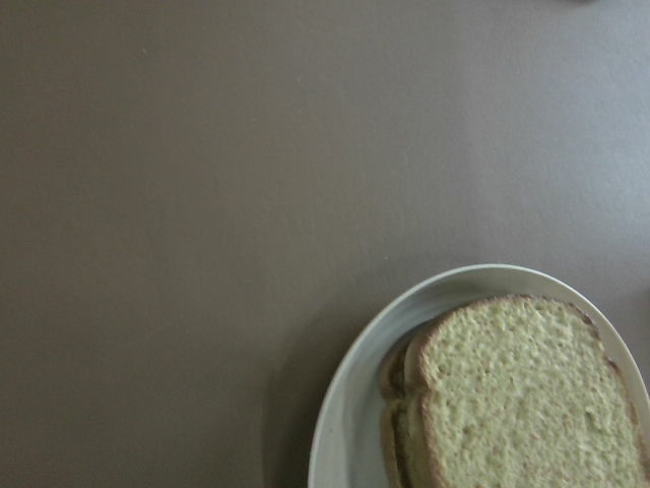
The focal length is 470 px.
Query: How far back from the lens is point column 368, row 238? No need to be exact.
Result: approx. 26 cm
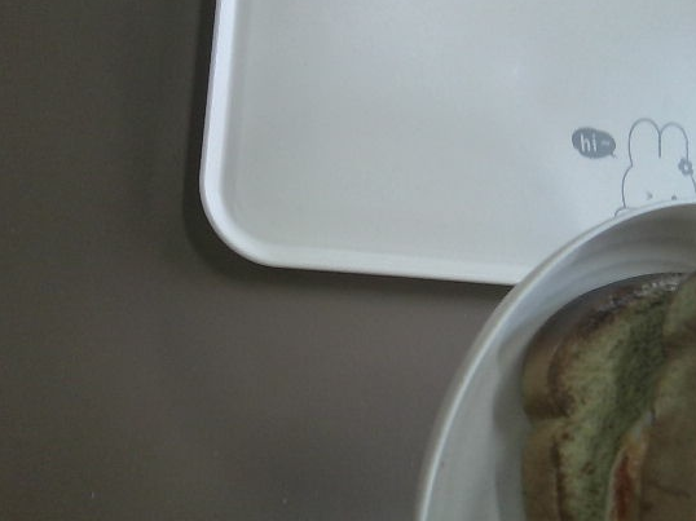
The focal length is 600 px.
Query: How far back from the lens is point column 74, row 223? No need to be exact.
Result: approx. 25 cm
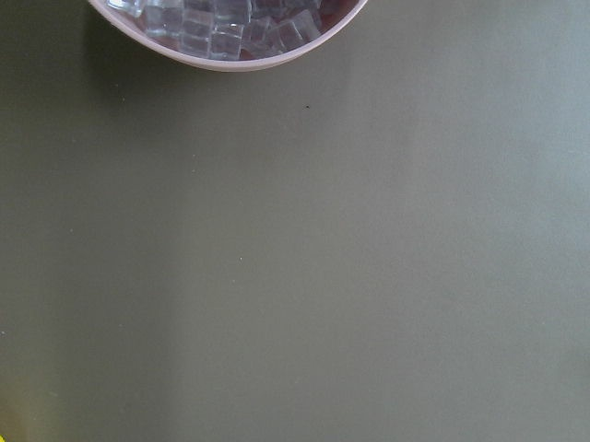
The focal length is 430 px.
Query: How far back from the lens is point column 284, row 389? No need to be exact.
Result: approx. 36 cm
